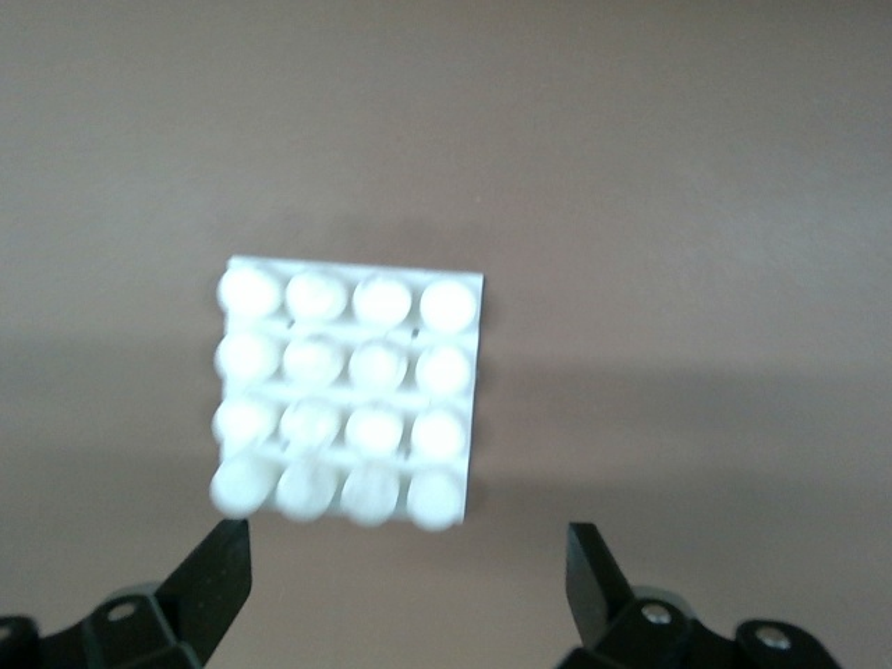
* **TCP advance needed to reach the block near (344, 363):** 118 millimeters
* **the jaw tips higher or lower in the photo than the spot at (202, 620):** higher
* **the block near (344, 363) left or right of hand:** left
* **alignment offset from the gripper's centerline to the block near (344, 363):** left: 42 millimeters, up: 33 millimeters
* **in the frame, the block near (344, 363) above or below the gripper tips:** above
